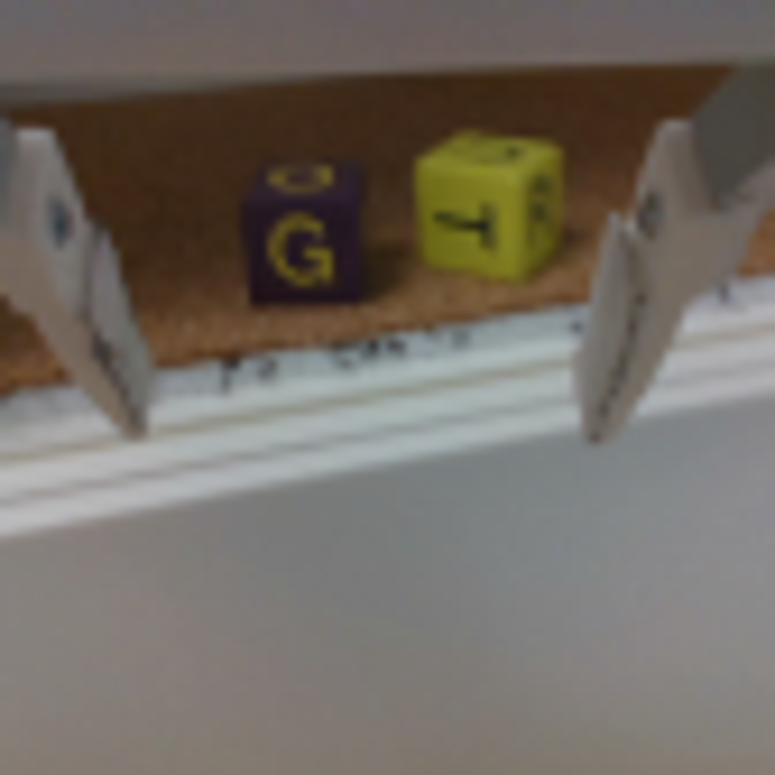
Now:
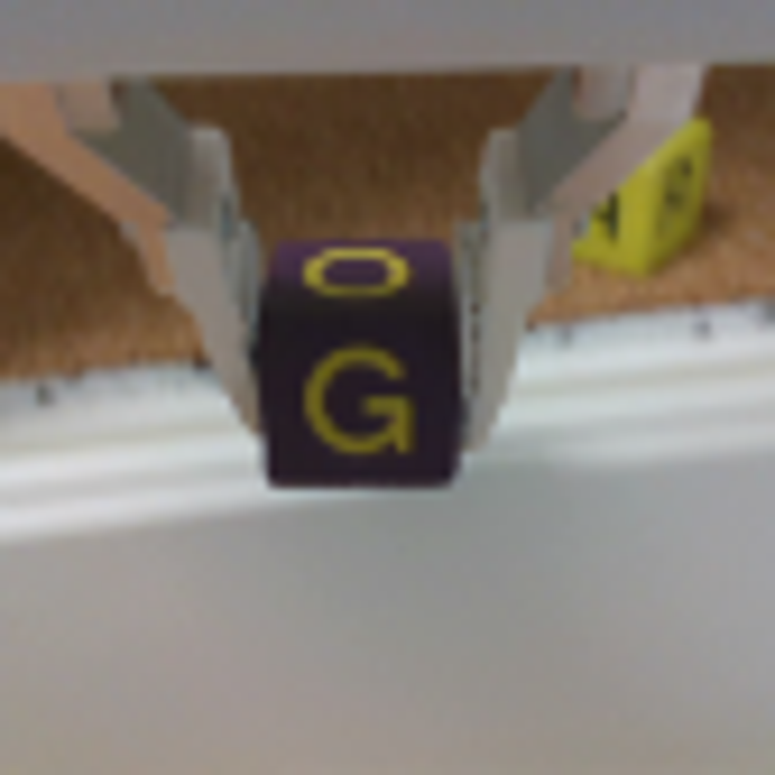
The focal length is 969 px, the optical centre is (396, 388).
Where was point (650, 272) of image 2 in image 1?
[526, 279]
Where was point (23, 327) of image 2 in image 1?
out of view
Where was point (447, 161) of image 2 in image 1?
hidden
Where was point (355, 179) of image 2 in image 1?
hidden
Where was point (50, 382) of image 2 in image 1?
out of view
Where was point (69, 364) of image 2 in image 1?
out of view
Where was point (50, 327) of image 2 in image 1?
out of view
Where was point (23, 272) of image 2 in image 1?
out of view
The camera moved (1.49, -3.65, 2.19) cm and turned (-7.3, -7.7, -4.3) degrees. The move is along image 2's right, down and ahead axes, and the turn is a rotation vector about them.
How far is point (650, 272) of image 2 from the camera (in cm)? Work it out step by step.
In image 1: (526, 279)
Lens distortion: small
Corrected for the turn = (526, 279) rotated by (7.3, 7.7, 4.3) degrees = (680, 162)
Disparity in y = 162 − 272 = -110 px
Pixels from centre = 162 − 388 = -226 px
Depth = (focal length × move down − pixels from centre × move ahead) ÷ disparity = (969 × (-3.65) − (-226) × 2.19) ÷ (-110) = (-3536.85 − (-494.94)) ÷ (-110) = -3041.91 ÷ (-110) = 27.7 cm
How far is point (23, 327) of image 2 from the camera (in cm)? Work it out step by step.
In image 1: out of view, so can't triangulate
Estimated depth ≈ 26.7 cm
